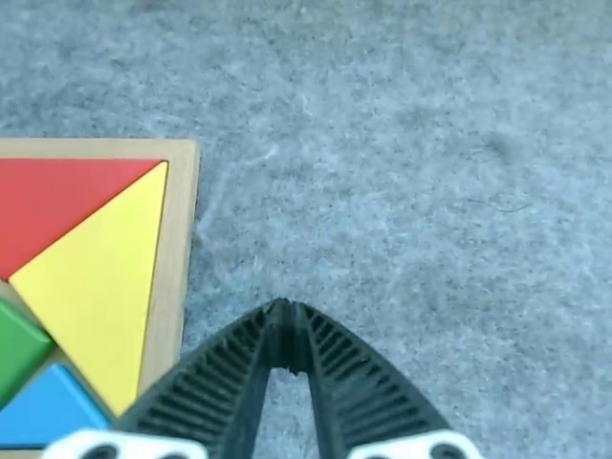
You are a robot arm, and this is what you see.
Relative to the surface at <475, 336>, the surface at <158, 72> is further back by 1.6 inches.
